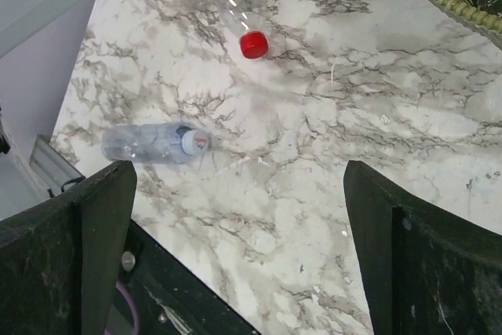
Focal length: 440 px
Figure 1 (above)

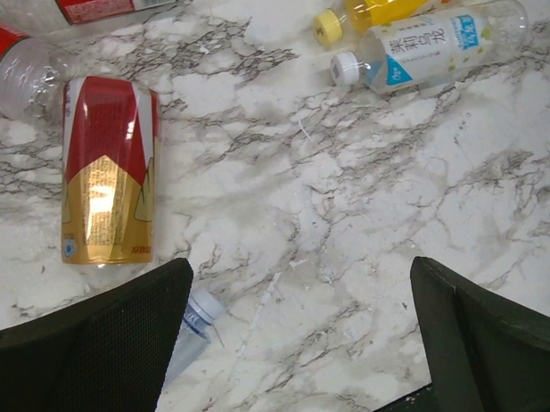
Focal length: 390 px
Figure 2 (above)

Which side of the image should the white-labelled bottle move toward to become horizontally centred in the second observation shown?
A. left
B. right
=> A
